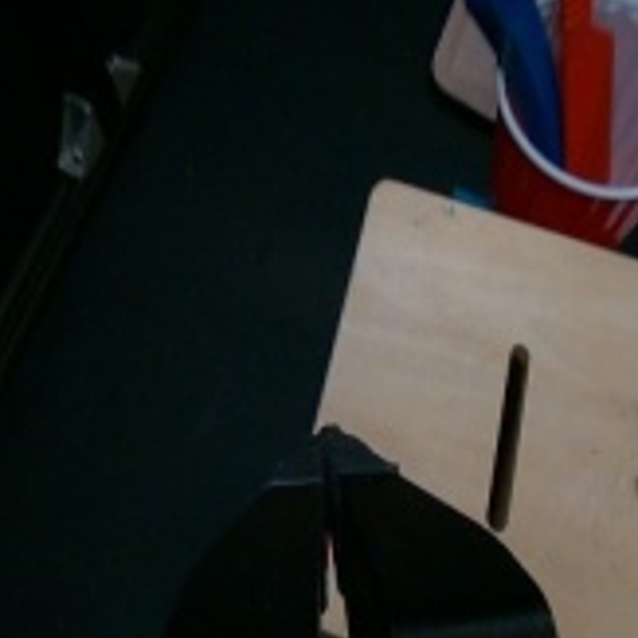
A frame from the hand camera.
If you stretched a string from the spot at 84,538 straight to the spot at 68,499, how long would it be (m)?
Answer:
0.022
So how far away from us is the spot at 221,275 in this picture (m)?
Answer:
0.412
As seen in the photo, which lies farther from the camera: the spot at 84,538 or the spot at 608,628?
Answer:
spot at 84,538
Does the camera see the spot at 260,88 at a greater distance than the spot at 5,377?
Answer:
yep
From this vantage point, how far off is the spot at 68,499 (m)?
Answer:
0.363
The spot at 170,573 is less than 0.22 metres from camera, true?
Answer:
nope
